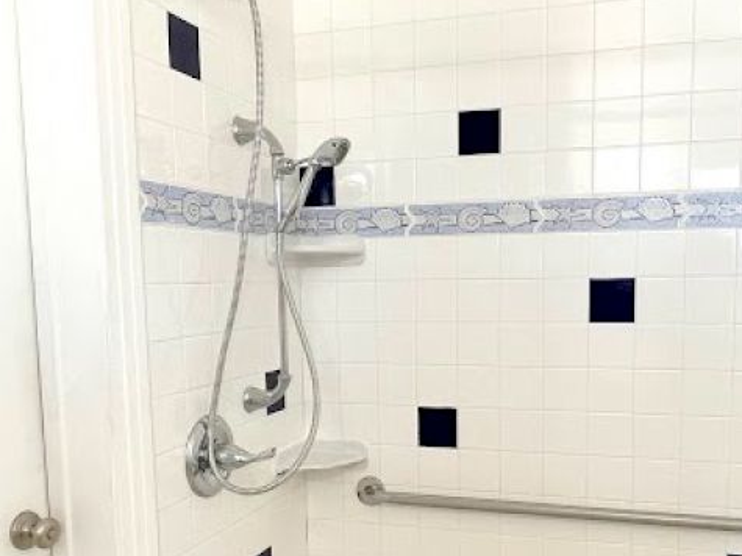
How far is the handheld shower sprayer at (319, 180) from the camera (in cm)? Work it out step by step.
Edge pixels: (349, 139), (280, 228)
True span ≈ 24.2 cm
Span in pixels = √((349 − 280)² + (228 − 139)²) = 113 px
Focal length ≈ 740 px
Distance = focal length × true span ÷ span in pixels = 740 × 24.2 ÷ 113 = 158.5 cm
